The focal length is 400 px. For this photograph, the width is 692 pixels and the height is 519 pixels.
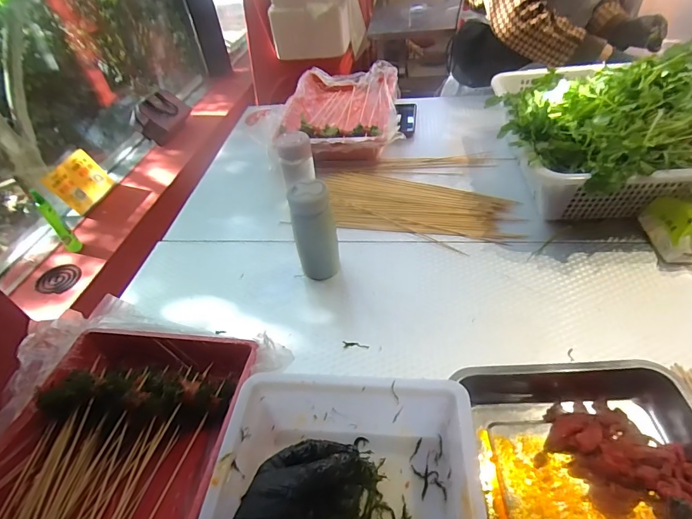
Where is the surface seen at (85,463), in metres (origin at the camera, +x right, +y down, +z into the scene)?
(-0.272, 0.213, 0.415)

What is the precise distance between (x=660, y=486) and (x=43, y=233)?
1457mm

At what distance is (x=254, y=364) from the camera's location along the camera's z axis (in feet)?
1.567

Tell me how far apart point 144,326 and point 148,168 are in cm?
102.6

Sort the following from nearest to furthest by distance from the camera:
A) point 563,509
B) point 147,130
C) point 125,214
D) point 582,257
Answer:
point 563,509 < point 582,257 < point 125,214 < point 147,130

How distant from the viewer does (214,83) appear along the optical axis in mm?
1875

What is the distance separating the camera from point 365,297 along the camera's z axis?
24.78 inches

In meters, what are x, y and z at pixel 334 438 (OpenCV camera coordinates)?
(-0.014, 0.216, 0.479)

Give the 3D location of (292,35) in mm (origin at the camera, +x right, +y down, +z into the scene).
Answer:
(-200, -844, 1500)

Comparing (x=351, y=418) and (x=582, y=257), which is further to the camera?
(x=582, y=257)

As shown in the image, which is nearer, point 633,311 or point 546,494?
point 546,494

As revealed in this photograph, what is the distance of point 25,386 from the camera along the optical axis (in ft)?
1.608

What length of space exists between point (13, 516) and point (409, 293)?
0.531 metres

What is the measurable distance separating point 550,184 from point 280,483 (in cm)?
57.3

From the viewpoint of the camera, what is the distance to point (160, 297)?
0.658 m

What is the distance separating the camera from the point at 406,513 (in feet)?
1.346

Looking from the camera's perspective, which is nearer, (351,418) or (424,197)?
(351,418)

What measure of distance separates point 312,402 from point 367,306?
0.205m

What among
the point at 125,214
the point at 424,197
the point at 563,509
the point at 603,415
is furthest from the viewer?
the point at 125,214

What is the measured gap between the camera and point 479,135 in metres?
0.919

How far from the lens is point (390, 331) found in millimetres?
581

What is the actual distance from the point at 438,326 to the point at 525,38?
2.497 feet

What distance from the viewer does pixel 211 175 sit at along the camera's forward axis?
901 mm
